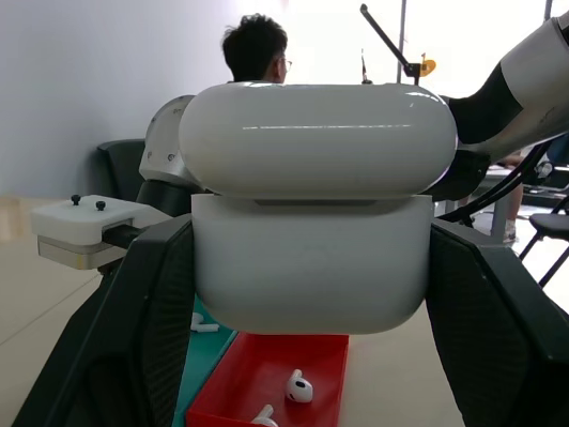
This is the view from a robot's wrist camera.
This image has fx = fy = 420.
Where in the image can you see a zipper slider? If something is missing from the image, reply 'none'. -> none
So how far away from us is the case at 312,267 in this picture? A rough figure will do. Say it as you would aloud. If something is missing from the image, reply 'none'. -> nine centimetres
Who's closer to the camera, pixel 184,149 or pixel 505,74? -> pixel 184,149
